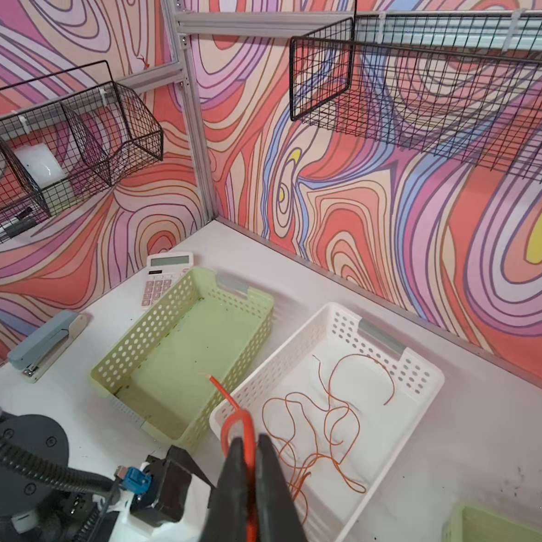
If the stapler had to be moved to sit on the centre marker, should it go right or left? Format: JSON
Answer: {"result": "right"}
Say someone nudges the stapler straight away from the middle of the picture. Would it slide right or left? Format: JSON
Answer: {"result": "left"}
